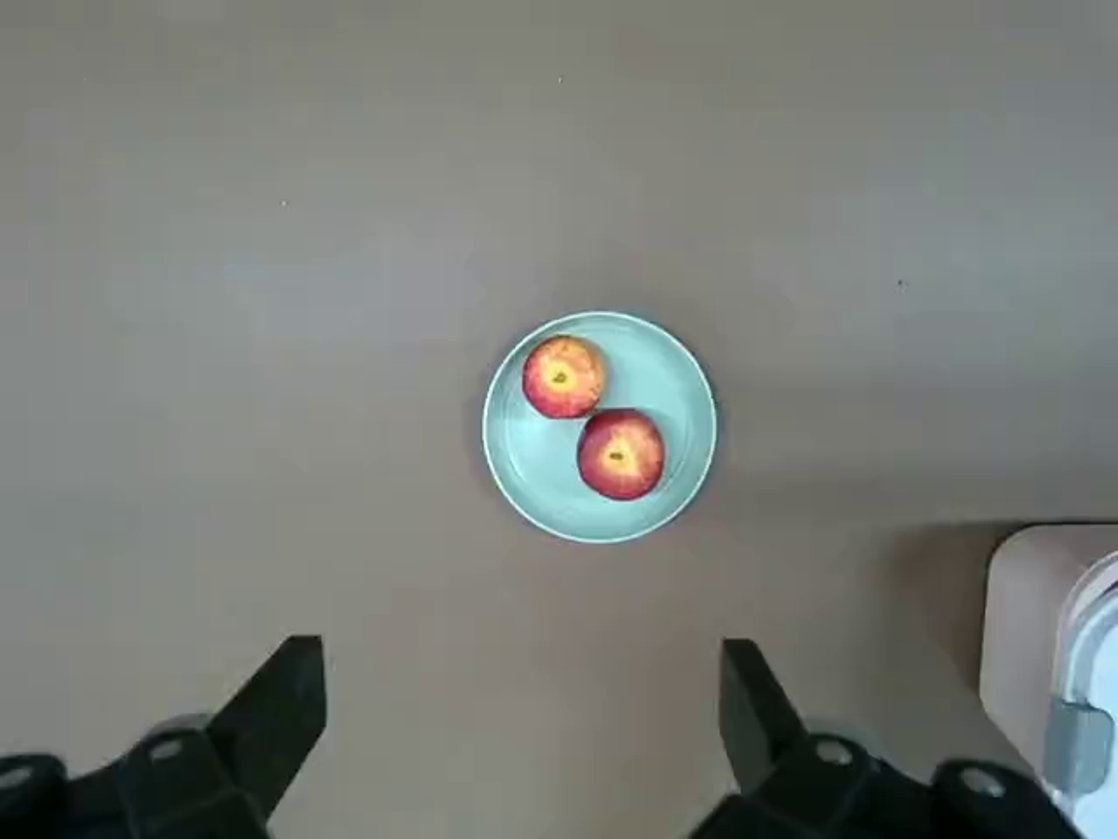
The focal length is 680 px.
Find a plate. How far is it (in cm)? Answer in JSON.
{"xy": [657, 376], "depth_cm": 58.8}
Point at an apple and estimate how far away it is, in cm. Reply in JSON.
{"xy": [619, 444], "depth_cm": 53.6}
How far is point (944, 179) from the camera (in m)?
0.567
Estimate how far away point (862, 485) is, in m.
0.602
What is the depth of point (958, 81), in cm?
55.6
